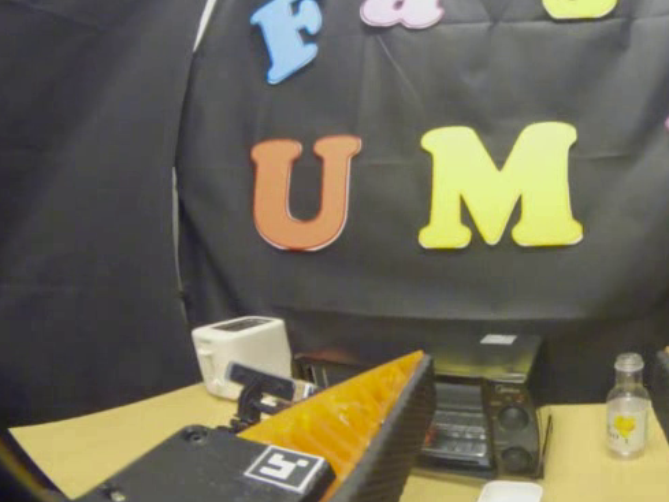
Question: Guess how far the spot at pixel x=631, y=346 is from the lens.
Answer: 68.7 cm

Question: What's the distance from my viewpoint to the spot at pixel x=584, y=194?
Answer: 73.4 cm

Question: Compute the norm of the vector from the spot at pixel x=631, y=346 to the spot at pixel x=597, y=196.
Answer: 35.2 cm

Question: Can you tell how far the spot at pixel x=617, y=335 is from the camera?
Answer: 70.1 cm

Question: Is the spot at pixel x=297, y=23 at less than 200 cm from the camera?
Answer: yes

